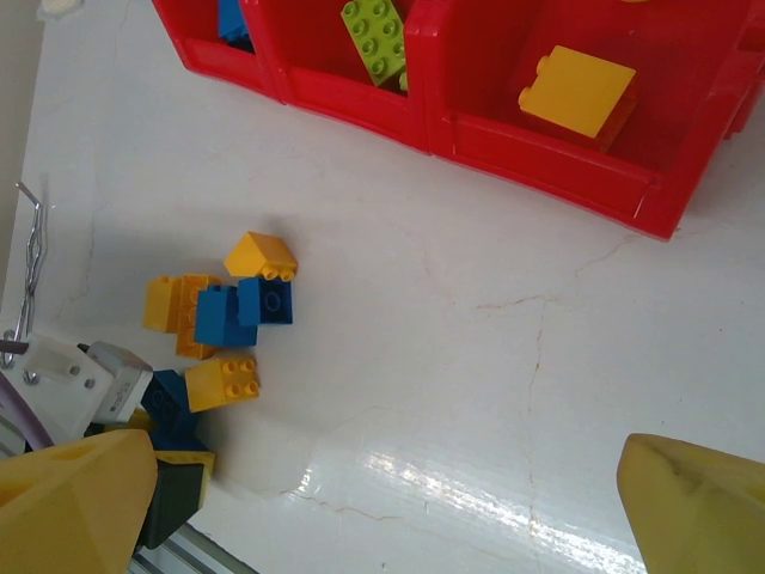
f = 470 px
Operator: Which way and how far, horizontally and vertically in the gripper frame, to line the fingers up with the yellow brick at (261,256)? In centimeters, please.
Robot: left: 8.2 cm; down: 4.8 cm
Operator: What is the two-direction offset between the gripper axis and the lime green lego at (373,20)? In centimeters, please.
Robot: left: 0.8 cm; up: 8.9 cm
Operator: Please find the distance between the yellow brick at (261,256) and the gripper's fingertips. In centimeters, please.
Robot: roughly 23.5 cm
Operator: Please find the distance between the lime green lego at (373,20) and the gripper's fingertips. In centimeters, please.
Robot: roughly 27.2 cm
